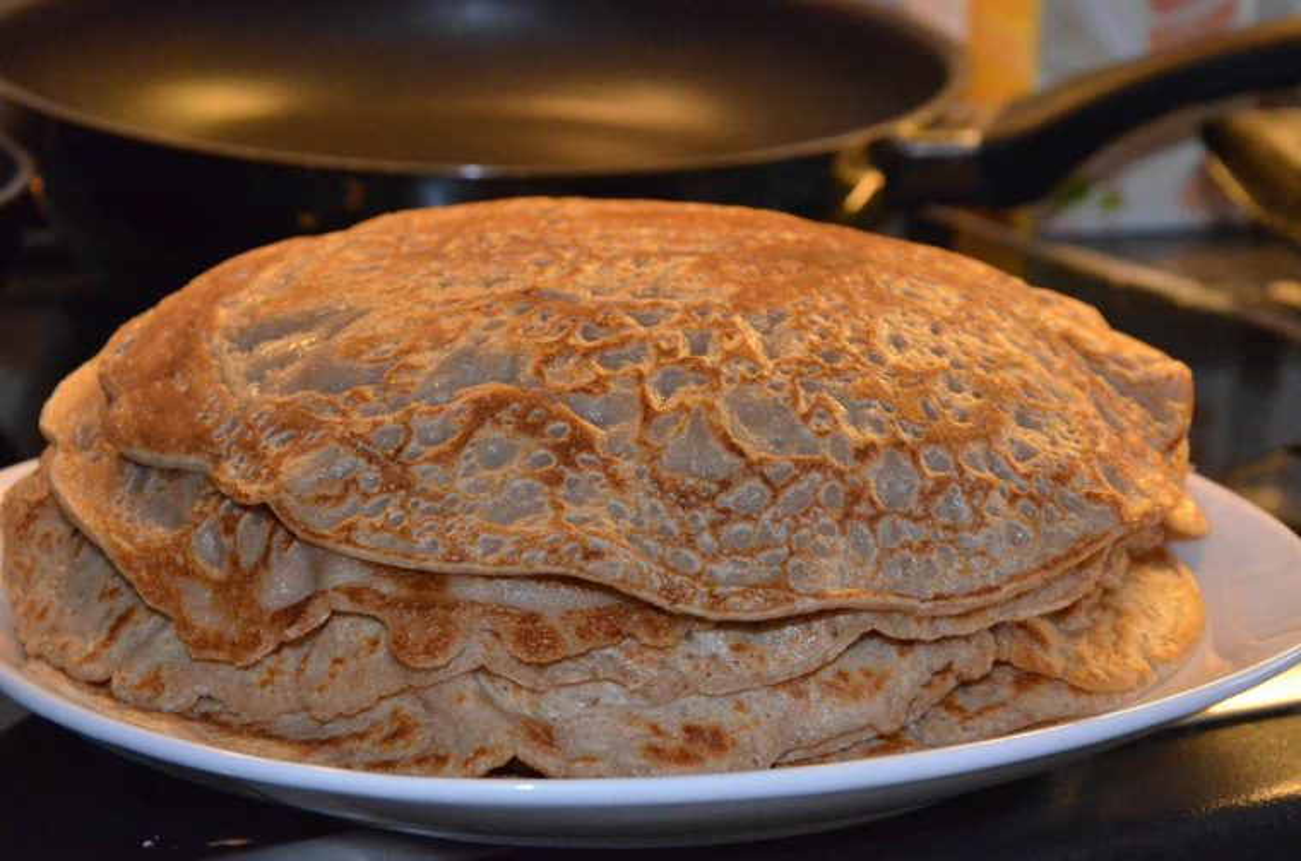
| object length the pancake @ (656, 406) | 21.5 cm |
